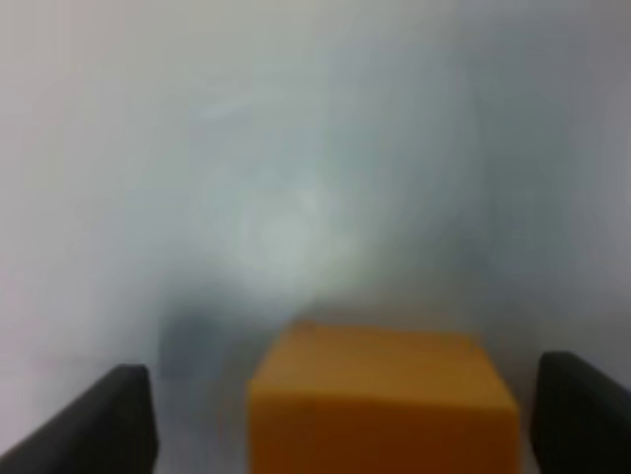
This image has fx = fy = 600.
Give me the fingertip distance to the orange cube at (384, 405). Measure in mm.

30

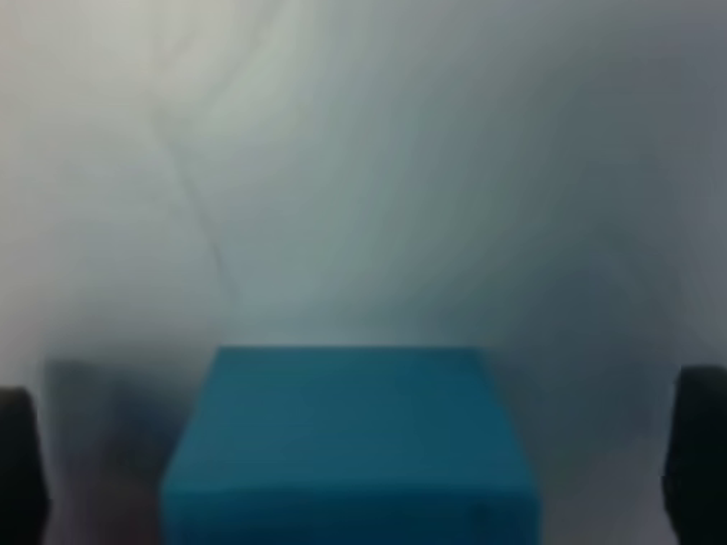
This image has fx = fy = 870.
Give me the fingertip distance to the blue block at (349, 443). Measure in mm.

17

